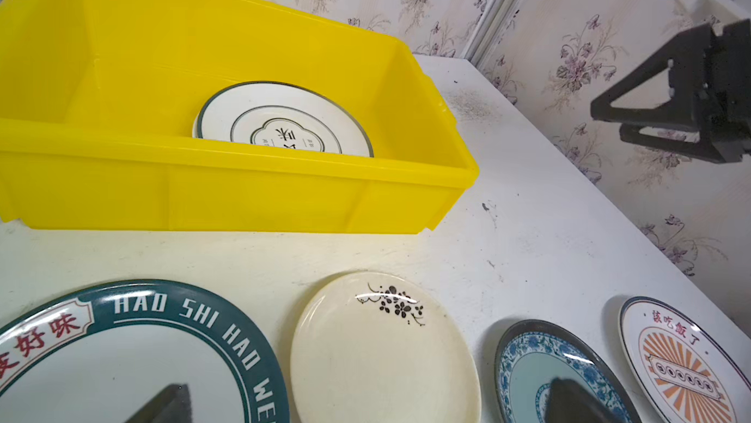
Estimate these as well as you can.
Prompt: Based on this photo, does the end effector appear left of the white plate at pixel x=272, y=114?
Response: no

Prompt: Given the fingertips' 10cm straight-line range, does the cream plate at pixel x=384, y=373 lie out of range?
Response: yes

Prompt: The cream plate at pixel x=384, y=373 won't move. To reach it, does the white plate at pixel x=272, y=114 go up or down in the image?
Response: down

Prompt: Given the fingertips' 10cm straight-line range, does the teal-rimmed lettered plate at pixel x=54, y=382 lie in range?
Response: no

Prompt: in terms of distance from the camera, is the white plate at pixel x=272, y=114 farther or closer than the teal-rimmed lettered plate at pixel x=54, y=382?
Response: farther

